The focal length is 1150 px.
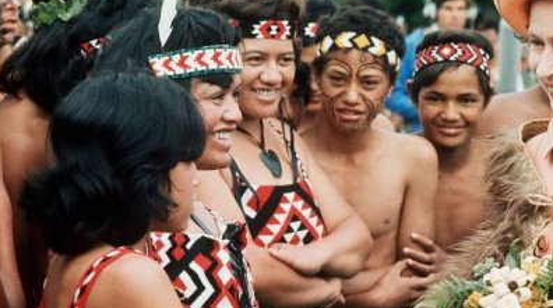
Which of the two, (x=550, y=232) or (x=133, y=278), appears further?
(x=550, y=232)

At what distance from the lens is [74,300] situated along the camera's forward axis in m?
2.96

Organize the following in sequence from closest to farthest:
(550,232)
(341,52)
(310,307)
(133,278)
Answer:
(133,278) < (550,232) < (310,307) < (341,52)

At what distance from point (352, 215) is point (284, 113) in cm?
63

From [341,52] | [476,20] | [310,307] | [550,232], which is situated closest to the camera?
[550,232]

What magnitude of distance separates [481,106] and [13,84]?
246cm

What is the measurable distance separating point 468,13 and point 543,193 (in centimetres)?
948

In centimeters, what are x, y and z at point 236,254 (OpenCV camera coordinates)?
(-13, 32, 364)

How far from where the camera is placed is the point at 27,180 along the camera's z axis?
126 inches

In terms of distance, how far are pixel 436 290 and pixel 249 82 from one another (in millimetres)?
1421

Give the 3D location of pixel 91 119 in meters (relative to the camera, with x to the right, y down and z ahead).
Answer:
(-0.49, -0.09, 3.04)

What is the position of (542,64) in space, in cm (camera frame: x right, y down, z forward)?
(83, -28, 356)

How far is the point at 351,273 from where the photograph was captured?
14.9ft

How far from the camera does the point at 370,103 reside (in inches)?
208

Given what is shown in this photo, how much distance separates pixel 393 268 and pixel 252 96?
109cm

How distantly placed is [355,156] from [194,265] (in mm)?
1965

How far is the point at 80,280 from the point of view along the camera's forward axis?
297cm

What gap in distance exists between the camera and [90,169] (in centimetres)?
301

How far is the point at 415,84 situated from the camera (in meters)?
5.92

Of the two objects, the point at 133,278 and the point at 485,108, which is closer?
the point at 133,278

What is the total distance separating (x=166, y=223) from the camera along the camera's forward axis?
3311mm

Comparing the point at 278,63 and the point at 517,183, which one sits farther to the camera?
the point at 278,63

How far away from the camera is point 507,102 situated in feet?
19.5
